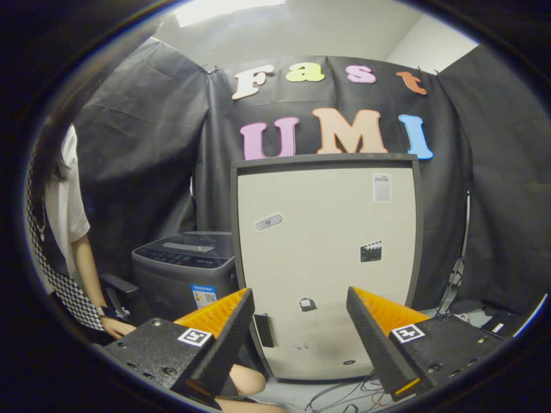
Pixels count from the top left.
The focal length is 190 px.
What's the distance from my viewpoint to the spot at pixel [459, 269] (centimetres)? Approximately 67 centimetres
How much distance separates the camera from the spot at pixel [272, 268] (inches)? Approximately 14 inches
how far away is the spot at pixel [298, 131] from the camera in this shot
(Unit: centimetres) Approximately 81 centimetres
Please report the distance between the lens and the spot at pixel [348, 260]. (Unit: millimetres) Approximately 322 millimetres
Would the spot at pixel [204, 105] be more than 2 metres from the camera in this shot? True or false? False
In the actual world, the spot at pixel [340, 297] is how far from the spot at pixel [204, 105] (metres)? Approximately 1.20 metres
